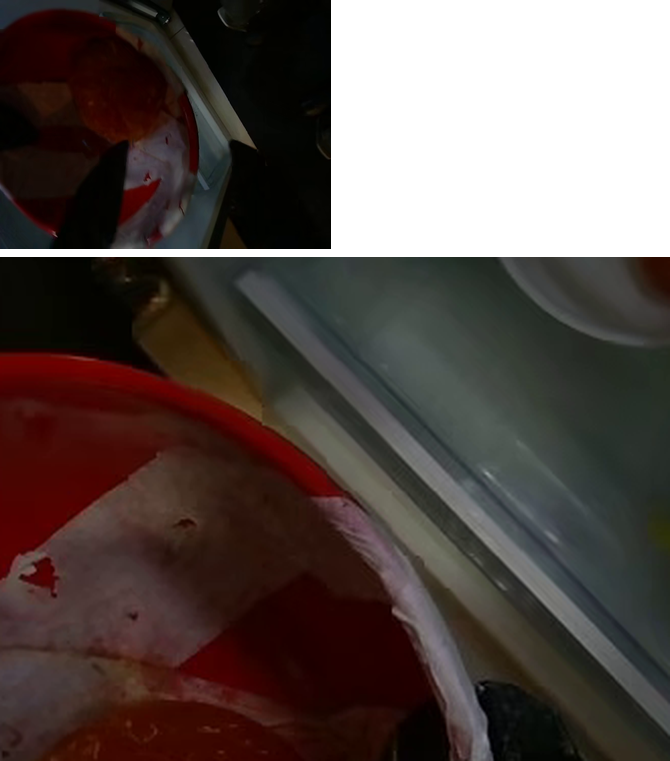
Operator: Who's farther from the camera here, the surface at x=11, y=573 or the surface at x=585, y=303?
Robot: the surface at x=585, y=303
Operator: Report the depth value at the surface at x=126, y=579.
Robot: 5.3 inches
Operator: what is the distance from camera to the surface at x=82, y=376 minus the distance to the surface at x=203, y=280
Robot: -12.3 inches
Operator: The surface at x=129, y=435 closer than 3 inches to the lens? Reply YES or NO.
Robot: NO
